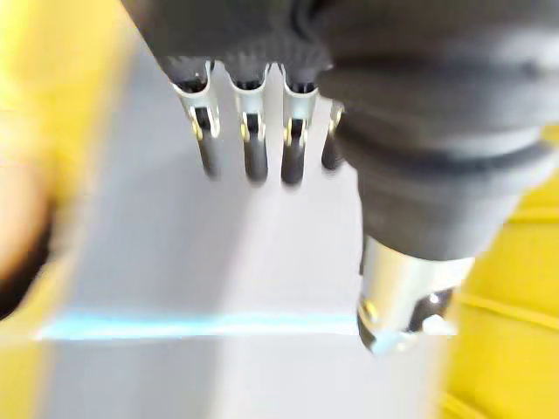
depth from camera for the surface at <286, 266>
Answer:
66.6 cm
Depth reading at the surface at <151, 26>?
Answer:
6.3 cm
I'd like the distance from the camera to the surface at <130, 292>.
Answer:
53.3 cm
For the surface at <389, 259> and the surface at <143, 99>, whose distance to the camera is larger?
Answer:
the surface at <143, 99>
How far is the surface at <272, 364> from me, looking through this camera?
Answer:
64.4 cm
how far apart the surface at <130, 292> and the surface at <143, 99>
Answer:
40.3 cm
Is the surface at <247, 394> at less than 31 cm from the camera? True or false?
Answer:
false
